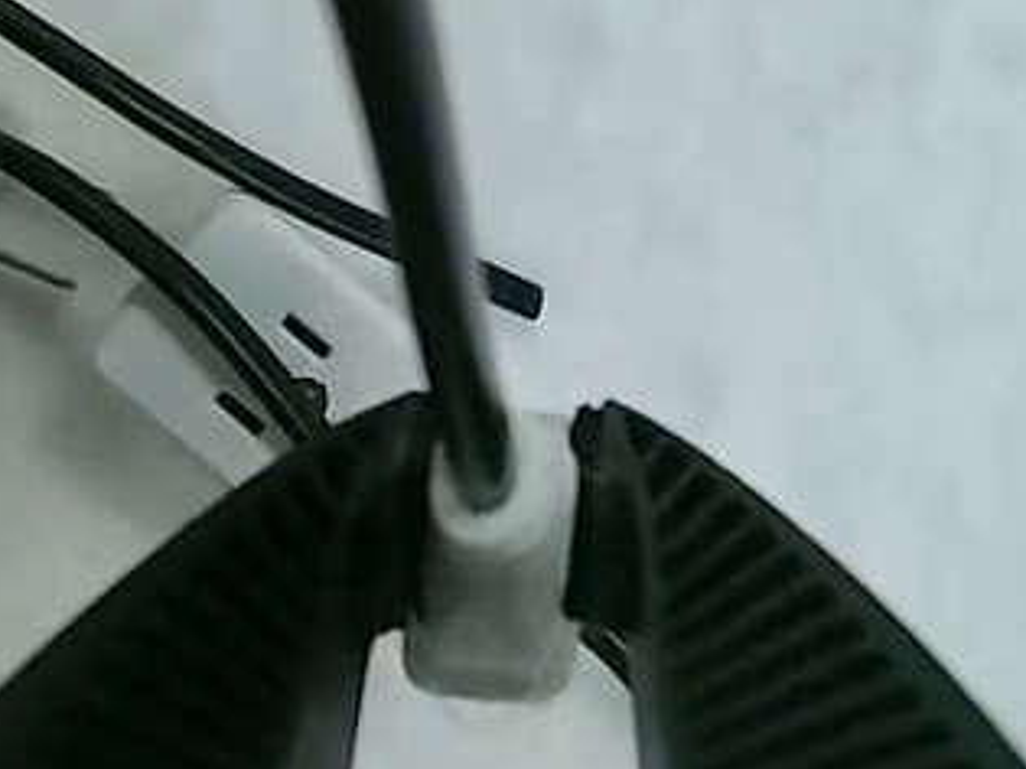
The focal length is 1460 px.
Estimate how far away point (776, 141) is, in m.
0.20
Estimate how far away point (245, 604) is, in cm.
10.4
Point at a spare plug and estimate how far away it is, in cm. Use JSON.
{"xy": [206, 340], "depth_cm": 17.5}
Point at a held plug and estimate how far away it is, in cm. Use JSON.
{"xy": [483, 591], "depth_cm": 12.3}
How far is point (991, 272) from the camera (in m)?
0.20
